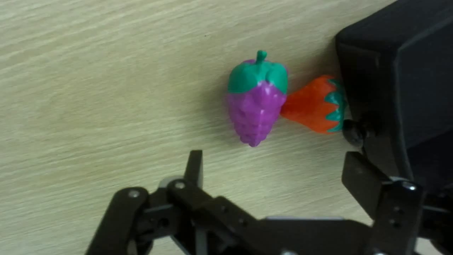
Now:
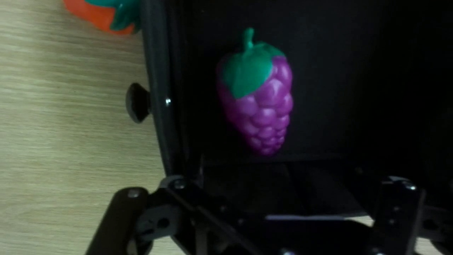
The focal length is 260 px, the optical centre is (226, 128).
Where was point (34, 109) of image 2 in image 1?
[231, 171]
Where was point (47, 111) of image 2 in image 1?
[240, 169]
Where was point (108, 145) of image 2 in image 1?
[282, 178]
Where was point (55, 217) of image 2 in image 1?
hidden
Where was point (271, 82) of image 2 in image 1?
moved
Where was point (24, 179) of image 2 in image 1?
hidden
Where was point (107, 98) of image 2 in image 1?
[279, 147]
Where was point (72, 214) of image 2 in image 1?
hidden
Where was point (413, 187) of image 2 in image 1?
on the gripper
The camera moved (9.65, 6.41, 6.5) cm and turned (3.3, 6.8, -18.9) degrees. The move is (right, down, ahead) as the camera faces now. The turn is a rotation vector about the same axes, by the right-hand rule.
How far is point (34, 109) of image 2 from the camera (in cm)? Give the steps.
Match in image 1: (231, 171)
Lens distortion: small
Corrected for the turn = (231, 171) rotated by (-3.3, -6.8, 18.9) degrees = (183, 181)
Shift in x = 183 - 34 = 149 px
Pixels from centre = 183 - 226 = -43 px
Depth = (focal length * move right - pixels from centre * move ahead) / shift = (260 * 9.65 - (-43) * 6.5) / 149 = (2509 - (-279.5)) / 149 = 2788.5 / 149 = 18.7 cm
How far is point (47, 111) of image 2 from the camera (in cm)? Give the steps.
Match in image 1: (240, 169)
Lens distortion: small
Corrected for the turn = (240, 169) rotated by (-3.3, -6.8, 18.9) degrees = (193, 182)
Shift in x = 193 - 47 = 146 px
Pixels from centre = 193 - 226 = -33 px
Depth = (focal length * move right - pixels from centre * move ahead) / shift = (260 * 9.65 - (-33) * 6.5) / 146 = (2509 - (-214.5)) / 146 = 2723.5 / 146 = 18.7 cm
